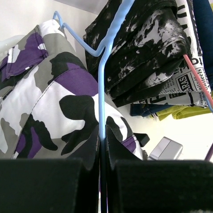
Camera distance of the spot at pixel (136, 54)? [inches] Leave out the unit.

11.9

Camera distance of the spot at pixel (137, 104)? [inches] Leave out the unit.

21.1

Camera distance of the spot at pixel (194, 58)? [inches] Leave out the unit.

11.6

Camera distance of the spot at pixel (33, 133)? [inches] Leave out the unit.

7.7

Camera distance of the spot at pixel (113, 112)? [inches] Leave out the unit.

7.0

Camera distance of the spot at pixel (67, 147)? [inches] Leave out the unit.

6.8

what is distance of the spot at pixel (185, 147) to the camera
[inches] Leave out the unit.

23.7

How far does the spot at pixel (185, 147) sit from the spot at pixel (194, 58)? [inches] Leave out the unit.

15.8

